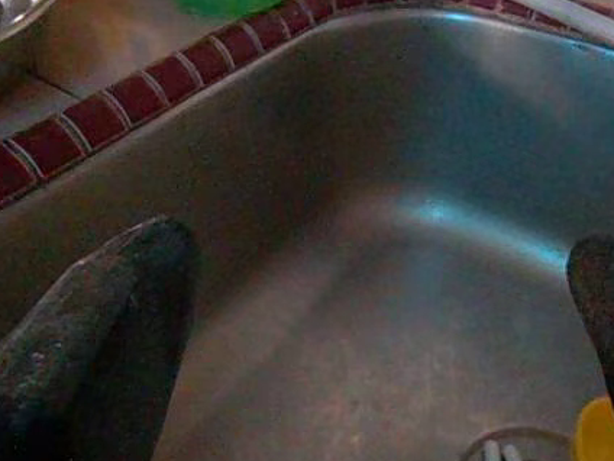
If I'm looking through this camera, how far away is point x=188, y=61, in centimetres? 25.2 cm, roughly.
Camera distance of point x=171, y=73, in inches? Close to 9.7 in.
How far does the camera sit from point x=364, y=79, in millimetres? Estimated at 317 mm.
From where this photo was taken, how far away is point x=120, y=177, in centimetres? Maybe 23.2 cm.
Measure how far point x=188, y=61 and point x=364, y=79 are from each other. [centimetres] Looks like 10.5 cm.
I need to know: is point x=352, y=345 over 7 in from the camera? Yes
